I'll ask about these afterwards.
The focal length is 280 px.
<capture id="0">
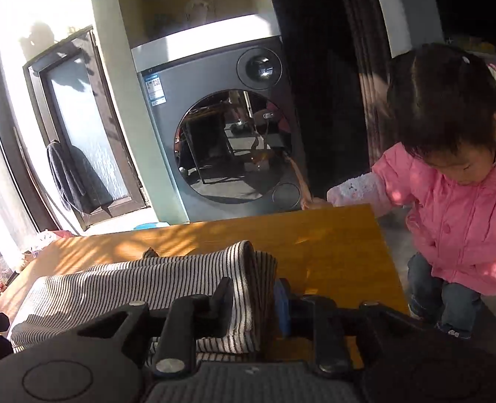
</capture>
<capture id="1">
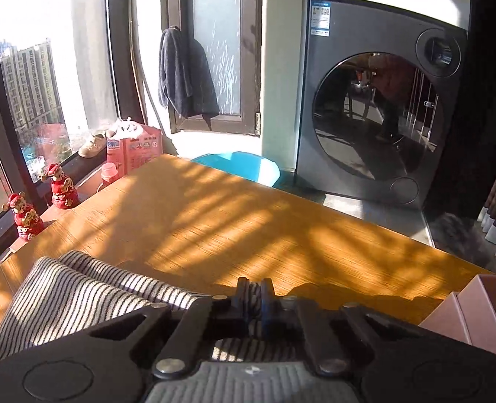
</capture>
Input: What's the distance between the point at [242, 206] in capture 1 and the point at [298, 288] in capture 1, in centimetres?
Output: approx 11.2cm
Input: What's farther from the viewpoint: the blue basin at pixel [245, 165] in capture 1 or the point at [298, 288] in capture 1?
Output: It would be the blue basin at pixel [245, 165] in capture 1.
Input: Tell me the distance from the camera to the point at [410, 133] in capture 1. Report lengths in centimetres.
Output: It's roughly 92.8cm from the lens.
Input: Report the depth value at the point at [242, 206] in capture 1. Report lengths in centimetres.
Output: It's 28.0cm away.
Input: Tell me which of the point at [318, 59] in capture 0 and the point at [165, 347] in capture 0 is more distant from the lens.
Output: That's the point at [318, 59] in capture 0.
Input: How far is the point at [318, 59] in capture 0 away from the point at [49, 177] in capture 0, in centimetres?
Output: Estimated: 144.2cm.
